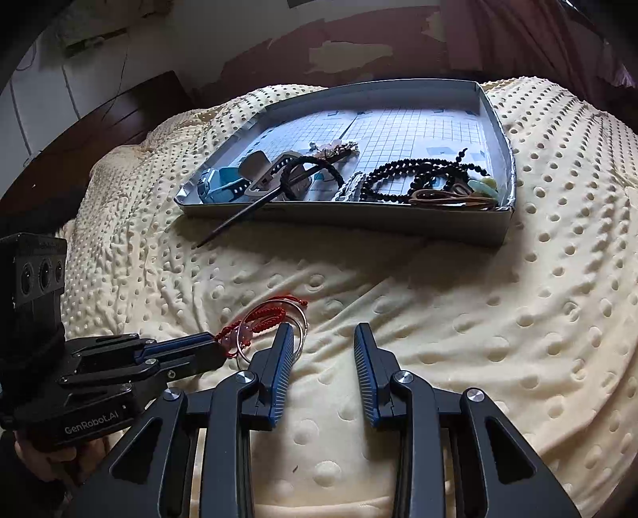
What's the range from the camera to pixel (x=216, y=81) in cm? Tell me briefly.
Answer:
Pixel (x=216, y=81) sits about 102.8 centimeters away.
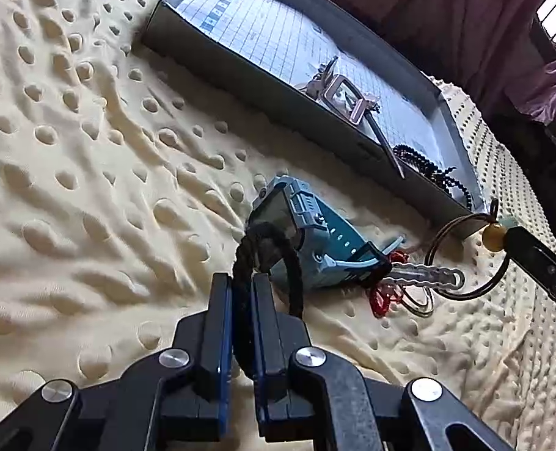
What's the range from the camera to pixel (x=429, y=280) in cm? Tell me briefly.
Answer:
Pixel (x=429, y=280) sits about 21.4 centimeters away.
